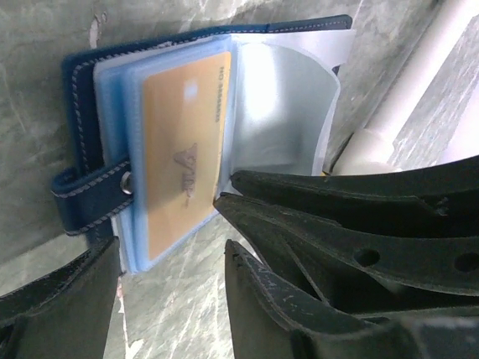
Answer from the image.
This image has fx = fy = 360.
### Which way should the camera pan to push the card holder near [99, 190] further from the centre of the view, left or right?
right

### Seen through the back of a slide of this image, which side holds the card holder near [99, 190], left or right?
right

